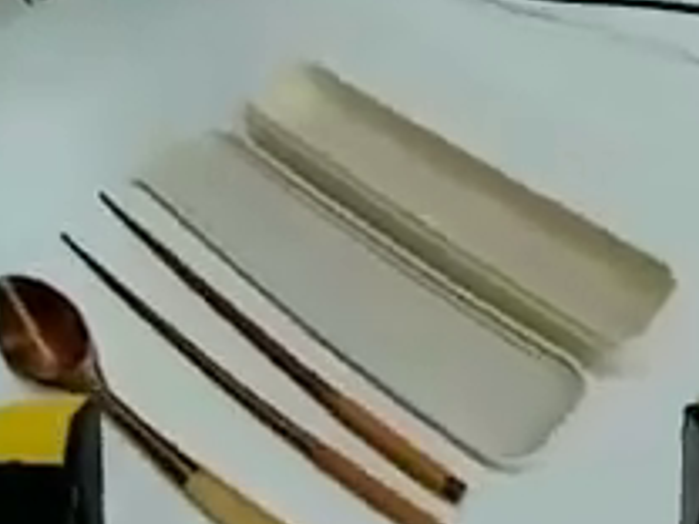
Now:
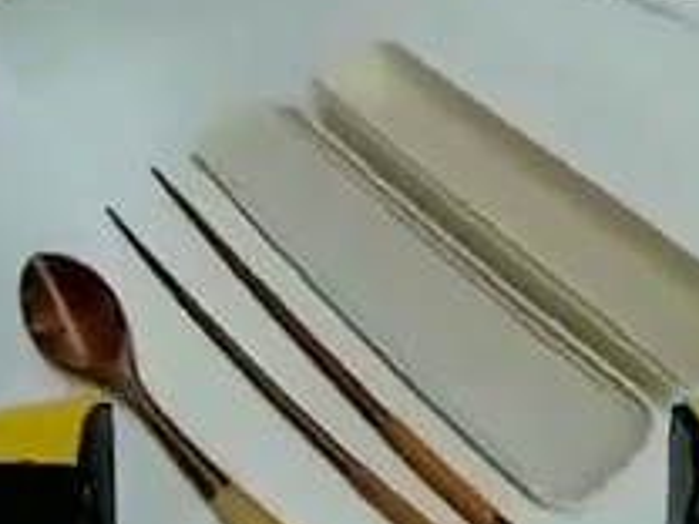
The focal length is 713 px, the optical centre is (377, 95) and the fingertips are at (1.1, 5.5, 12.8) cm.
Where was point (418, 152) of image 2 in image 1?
[348, 162]
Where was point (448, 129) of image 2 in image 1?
[373, 140]
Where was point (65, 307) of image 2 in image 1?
[32, 323]
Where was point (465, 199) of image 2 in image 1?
[395, 202]
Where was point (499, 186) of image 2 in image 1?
[424, 187]
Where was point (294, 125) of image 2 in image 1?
[229, 147]
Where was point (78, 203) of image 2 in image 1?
[34, 229]
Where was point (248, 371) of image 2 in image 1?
[207, 369]
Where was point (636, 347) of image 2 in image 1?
[563, 317]
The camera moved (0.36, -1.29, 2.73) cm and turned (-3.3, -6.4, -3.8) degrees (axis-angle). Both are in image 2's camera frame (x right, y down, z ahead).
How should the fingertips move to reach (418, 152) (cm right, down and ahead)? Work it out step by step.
Match in image 1: (348, 162)
Lens distortion: small
With the camera's turn undone = (348, 162) rotated by (3.3, 6.4, 3.8) degrees = (425, 121)
Disparity in y = 121 - 152 = -31 px
Pixels from centre = 121 - 95 = 26 px
Depth = (focal length × move down - pixels from centre × move ahead) / disparity = (713 × (-1.29) - 26 × 2.73) / (-31) = (-919.77 - 70.98) / (-31) = -990.75 / (-31) = 32.0 cm
Right of the camera = (x - centre x) × depth / focal length = (418 - 377) × 32.0 / 713 = 1.8 cm
Down from the camera = (y - centre y) × depth / focal length = (152 - 95) × 32.0 / 713 = 2.6 cm
Offset = (right, down, depth) - fingertips = (1.8, 2.6, 32.0) - (1.1, 5.5, 12.8) = (0.7, -2.9, 19.2) cm
Would the fingertips close on that exact spot? no
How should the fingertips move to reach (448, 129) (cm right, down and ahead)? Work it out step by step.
Match in image 1: (373, 140)
Lens distortion: small
With the camera's turn undone = (373, 140) rotated by (3.3, 6.4, 3.8) degrees = (451, 101)
Disparity in y = 101 - 129 = -28 px
Pixels from centre = 101 - 95 = 6 px
Depth = (focal length × move down - pixels from centre × move ahead) / disparity = (713 × (-1.29) - 6 × 2.73) / (-28) = (-919.77 - 16.38) / (-28) = -936.15 / (-28) = 33.4 cm
Right of the camera = (x - centre x) × depth / focal length = (448 - 377) × 33.4 / 713 = 3.3 cm
Down from the camera = (y - centre y) × depth / focal length = (129 - 95) × 33.4 / 713 = 1.6 cm
Offset = (right, down, depth) - fingertips = (3.3, 1.6, 33.4) - (1.1, 5.5, 12.8) = (2.2, -3.9, 20.6) cm
Would the fingertips close on that exact spot? no
